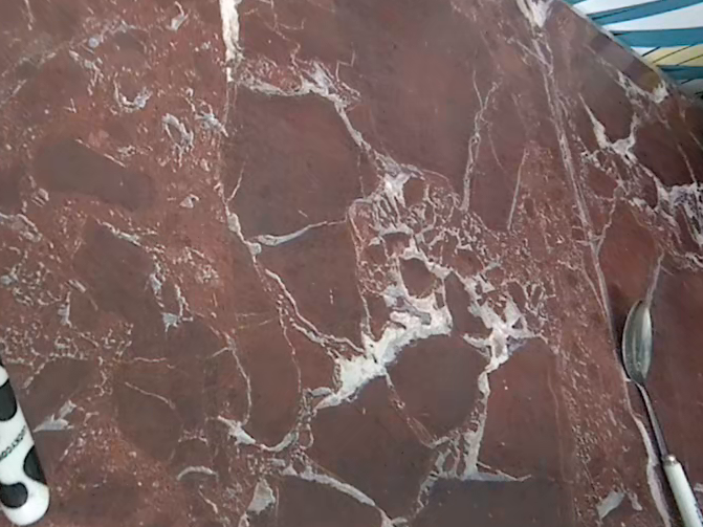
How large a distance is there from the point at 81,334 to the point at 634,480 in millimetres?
375

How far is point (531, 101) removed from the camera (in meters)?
0.530

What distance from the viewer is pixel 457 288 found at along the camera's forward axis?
0.414 m

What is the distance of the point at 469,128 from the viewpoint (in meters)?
0.464

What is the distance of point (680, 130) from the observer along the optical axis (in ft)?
2.315

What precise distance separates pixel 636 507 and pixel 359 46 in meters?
0.303

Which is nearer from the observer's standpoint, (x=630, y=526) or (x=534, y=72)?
(x=630, y=526)

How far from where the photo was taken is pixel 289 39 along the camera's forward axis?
1.185ft

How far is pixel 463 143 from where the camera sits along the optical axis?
1.493 ft

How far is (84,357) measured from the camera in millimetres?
237

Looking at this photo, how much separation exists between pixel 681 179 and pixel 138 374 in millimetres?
548

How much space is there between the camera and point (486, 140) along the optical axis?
476 mm

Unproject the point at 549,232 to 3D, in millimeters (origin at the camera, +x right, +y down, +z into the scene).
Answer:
(114, -19, 501)

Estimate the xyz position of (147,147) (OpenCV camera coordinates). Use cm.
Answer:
(-8.4, -4.5, 27.9)

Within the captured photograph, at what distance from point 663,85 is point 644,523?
0.367m

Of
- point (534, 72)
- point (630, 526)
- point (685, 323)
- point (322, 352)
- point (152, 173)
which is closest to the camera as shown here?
point (152, 173)

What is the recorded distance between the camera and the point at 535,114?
529mm

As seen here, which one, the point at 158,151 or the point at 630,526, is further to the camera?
the point at 630,526

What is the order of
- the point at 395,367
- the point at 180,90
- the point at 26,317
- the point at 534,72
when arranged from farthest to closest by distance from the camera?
1. the point at 534,72
2. the point at 395,367
3. the point at 180,90
4. the point at 26,317

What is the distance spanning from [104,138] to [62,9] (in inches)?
2.09

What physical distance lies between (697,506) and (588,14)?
37.2 cm

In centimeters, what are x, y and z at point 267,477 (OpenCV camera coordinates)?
(-3.5, 8.0, 28.7)

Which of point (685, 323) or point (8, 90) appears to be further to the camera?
point (685, 323)
